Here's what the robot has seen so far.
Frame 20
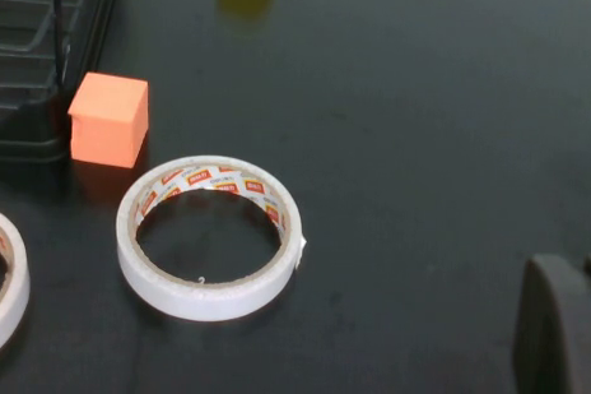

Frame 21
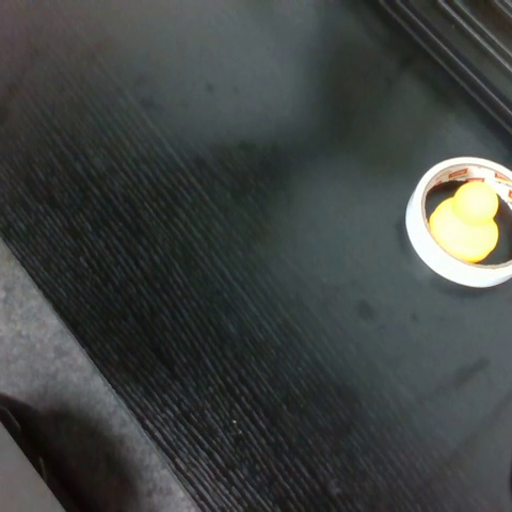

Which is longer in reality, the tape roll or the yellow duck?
The tape roll
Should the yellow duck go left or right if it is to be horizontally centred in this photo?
Left
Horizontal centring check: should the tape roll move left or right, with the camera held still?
Left
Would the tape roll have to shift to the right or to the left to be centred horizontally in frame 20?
Right
